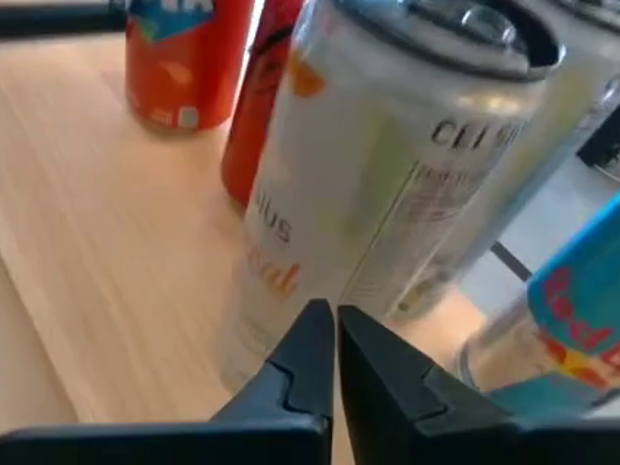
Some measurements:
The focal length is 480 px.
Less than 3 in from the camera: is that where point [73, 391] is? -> No.
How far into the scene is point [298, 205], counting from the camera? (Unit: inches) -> 4.9 in.
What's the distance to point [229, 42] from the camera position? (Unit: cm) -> 25.2 cm.
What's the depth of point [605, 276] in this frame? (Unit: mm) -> 154 mm.
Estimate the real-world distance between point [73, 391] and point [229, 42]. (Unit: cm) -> 18.3 cm.
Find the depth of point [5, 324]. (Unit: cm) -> 22.7 cm.
